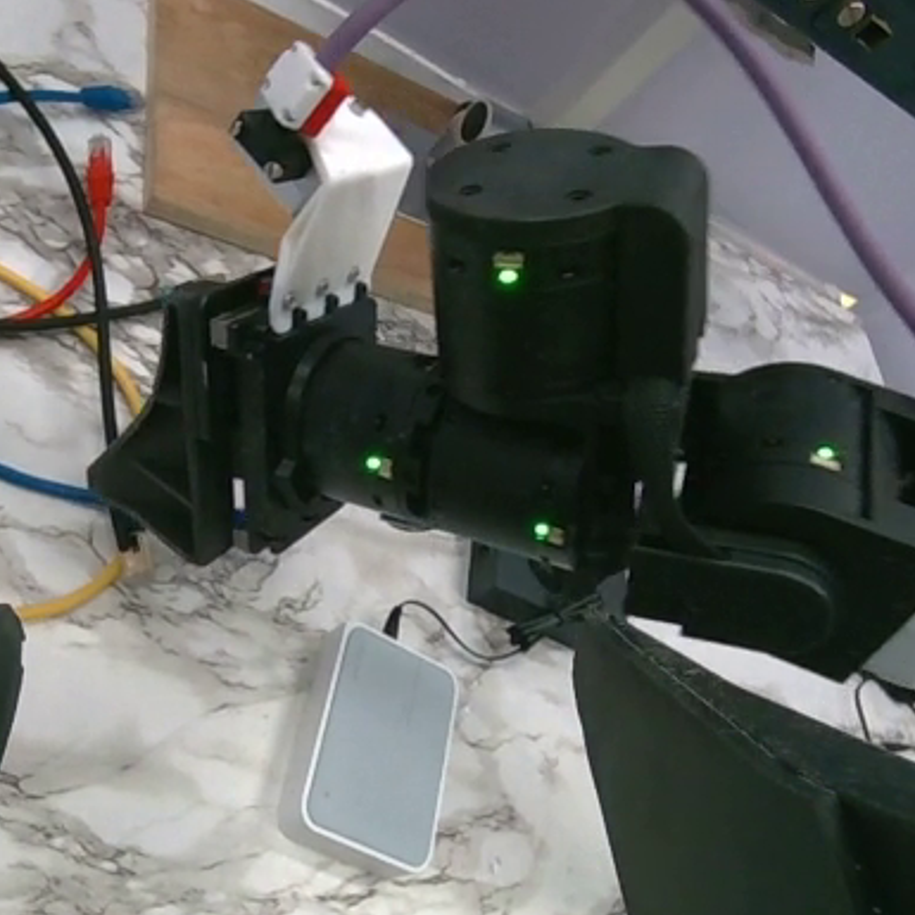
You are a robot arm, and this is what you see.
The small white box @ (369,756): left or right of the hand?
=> For the small white box, it's right.
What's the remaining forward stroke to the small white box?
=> The small white box is 10.6 centimeters ahead.
